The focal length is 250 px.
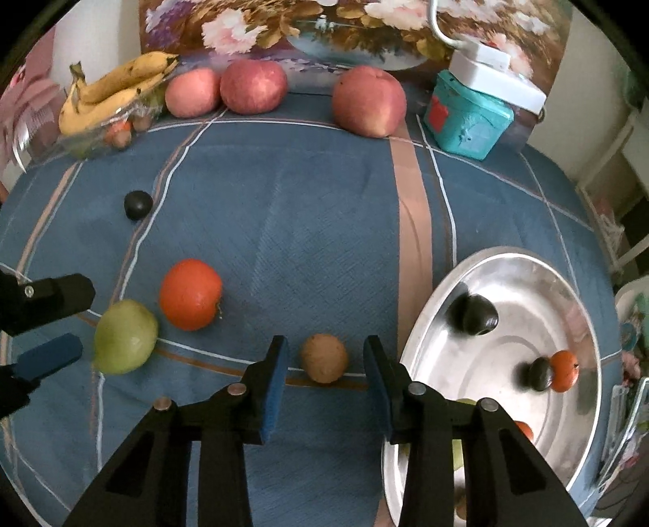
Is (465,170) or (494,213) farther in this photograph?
(465,170)

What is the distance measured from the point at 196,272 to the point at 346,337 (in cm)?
9.0

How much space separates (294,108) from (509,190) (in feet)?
0.871

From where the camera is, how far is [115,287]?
5.40 inches

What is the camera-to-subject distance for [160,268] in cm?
14.7

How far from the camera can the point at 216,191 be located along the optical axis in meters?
0.173

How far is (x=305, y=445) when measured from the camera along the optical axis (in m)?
0.115

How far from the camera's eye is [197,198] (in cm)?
17.0

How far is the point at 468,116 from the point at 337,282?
0.712 ft

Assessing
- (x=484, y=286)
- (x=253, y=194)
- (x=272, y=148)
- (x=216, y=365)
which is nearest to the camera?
(x=216, y=365)

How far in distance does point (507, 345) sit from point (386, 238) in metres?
0.126

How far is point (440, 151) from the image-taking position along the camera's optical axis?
0.734 feet

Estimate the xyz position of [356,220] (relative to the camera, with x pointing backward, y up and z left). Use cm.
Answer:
(-16.9, 4.0, -2.3)

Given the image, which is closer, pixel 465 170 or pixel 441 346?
pixel 441 346

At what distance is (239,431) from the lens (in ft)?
0.176

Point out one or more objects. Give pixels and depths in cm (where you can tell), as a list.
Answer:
- teal box (466, 118): 18.2 cm
- small brown round fruit (324, 357): 11.8 cm
- steel bowl (568, 292)
- small black fruit (137, 204): 15.3 cm

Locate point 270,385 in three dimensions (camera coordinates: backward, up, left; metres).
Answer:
(-0.074, -0.035, 0.017)

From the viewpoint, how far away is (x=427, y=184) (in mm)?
192
